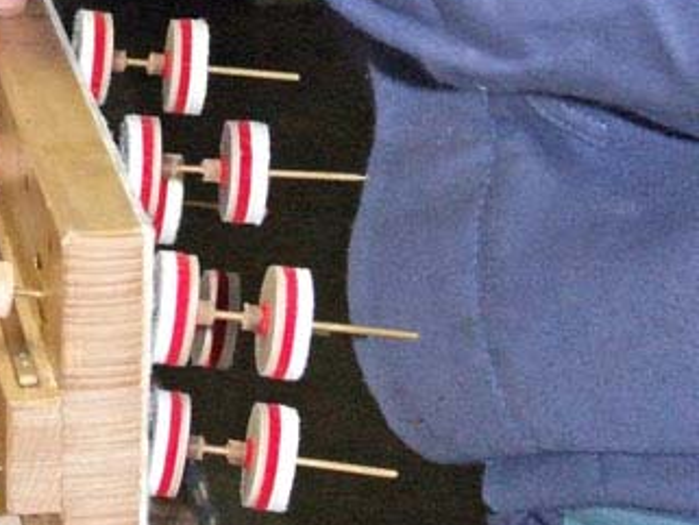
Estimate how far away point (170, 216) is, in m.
1.747
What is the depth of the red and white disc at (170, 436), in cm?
164.4
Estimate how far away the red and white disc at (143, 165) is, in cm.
173.1
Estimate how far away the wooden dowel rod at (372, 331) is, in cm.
162.8
